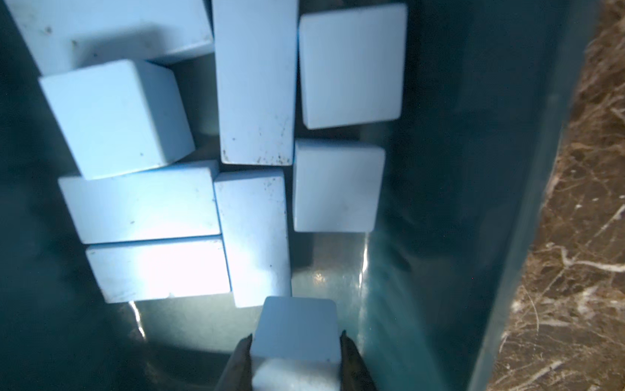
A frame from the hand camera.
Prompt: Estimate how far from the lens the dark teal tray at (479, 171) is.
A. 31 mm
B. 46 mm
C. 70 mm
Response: C

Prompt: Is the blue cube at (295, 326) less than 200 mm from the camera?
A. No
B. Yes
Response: B

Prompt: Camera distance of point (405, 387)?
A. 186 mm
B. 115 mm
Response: B

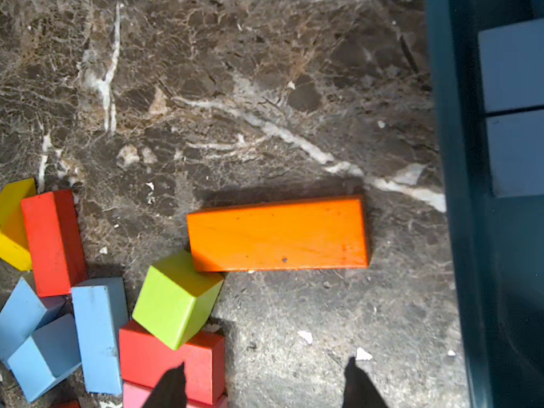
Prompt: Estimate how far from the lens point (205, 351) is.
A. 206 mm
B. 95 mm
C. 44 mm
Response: A

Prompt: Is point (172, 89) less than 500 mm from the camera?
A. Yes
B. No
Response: A

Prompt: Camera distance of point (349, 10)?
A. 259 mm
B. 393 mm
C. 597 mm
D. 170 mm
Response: D

